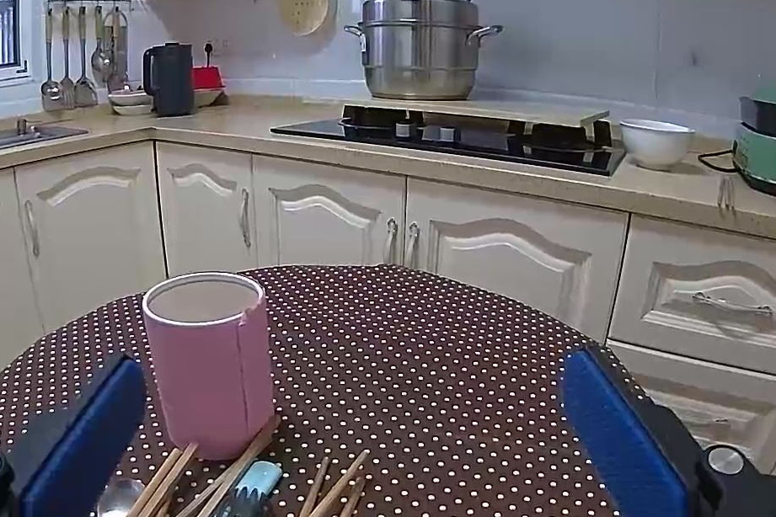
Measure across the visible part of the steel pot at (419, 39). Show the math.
Real size ≈ 28.4 cm
Edge pixels: (365, 71), (477, 22)
Size in pixels = √((477 - 365)² + (71 - 22)²) = 122 px
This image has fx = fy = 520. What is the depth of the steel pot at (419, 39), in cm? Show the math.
Distance from the camera = focal length × real size / size in pixels = 520 × 28.4 / 122 = 121.0 cm
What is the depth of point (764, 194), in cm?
69.6
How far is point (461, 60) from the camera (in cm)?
112.6
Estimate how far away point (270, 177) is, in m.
1.147
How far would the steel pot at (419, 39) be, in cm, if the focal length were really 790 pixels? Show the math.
Distance from the camera = focal length × real size / size in pixels = 790 × 28.4 / 122 = 183.9 cm
